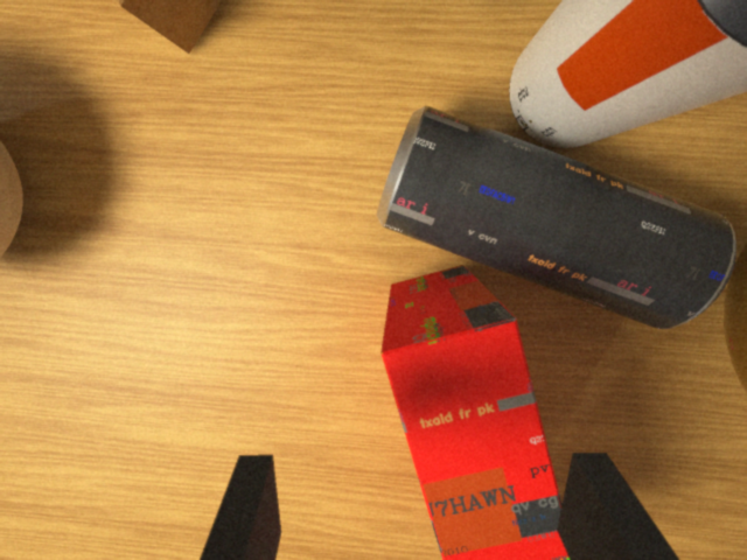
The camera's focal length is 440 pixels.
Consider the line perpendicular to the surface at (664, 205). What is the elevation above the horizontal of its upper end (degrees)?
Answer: 43 degrees.
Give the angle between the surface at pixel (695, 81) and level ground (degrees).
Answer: 90 degrees.
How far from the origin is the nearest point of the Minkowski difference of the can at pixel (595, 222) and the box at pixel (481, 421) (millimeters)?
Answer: 5 mm.
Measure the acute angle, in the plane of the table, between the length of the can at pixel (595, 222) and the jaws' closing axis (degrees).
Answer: 20 degrees.
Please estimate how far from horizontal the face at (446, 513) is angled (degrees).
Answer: 0 degrees.
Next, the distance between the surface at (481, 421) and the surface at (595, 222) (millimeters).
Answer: 89 mm.
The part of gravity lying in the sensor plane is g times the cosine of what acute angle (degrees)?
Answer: 79 degrees.
